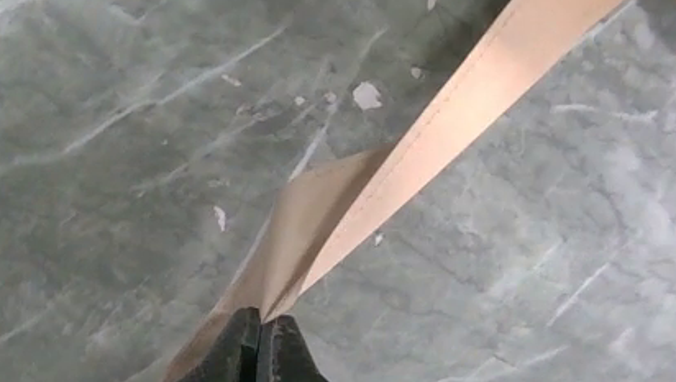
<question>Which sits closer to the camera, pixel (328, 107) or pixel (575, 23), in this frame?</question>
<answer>pixel (328, 107)</answer>
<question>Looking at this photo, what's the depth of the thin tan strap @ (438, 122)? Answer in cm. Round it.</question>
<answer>18</answer>
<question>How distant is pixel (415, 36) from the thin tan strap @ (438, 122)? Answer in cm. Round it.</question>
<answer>2</answer>
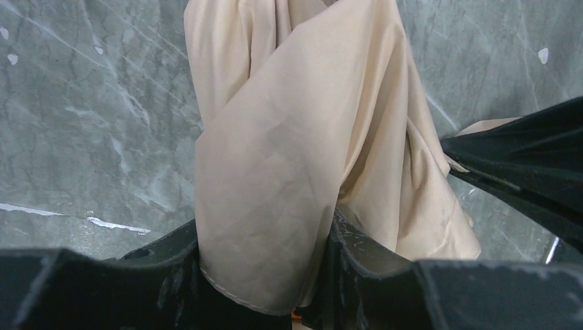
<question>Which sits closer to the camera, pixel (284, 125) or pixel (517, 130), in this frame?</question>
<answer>pixel (284, 125)</answer>
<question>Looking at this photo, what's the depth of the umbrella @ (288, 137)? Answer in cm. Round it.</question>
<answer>8</answer>
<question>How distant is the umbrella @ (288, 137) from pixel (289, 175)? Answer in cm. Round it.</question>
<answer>1</answer>
